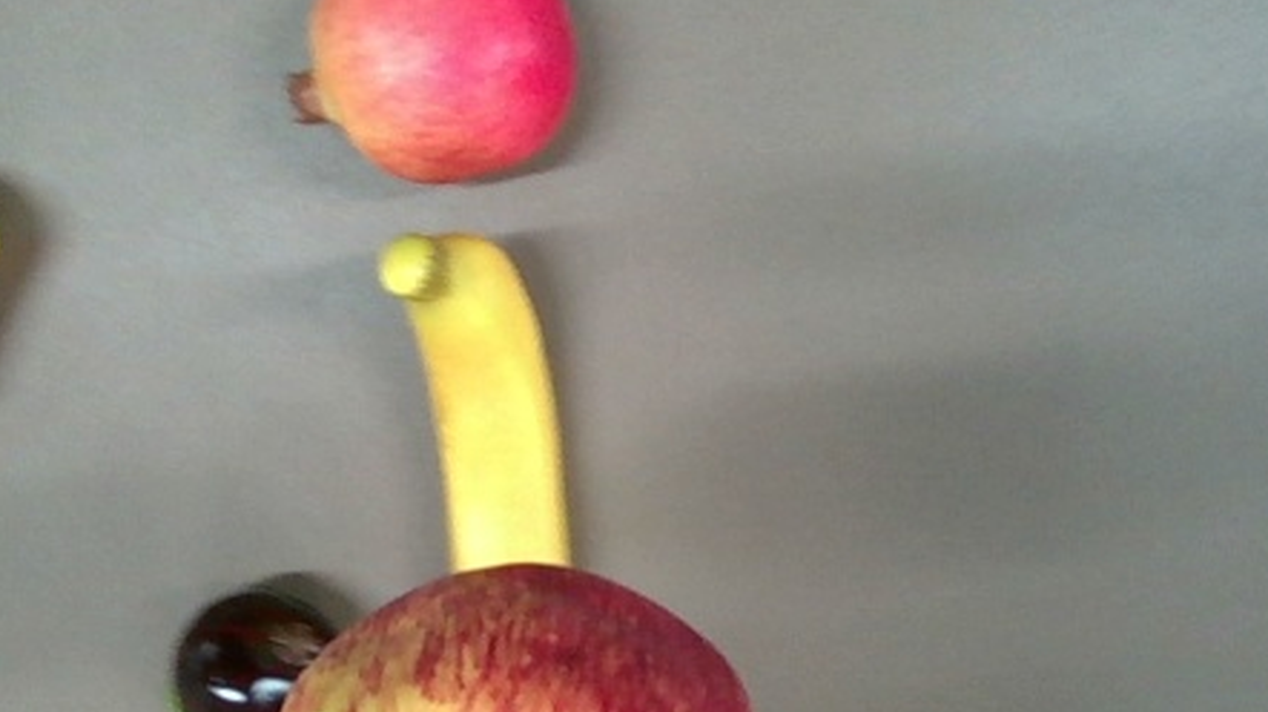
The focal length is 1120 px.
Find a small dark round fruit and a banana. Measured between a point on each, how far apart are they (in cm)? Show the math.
Small dark round fruit: at (248, 644), depth ≈ 37.0 cm
Banana: at (466, 297), depth ≈ 32.5 cm
Difference in the image plane ≈ 13.3 cm
Depth difference = 37.0 - 32.5 = 4.5 cm
Total distance = sqrt(difference in the image plane^2 + depth difference^2) = sqrt(13.3^2 + 4.5^2) = 14.0 cm
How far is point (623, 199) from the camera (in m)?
0.382
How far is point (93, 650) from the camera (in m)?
0.422
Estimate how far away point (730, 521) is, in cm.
40.6
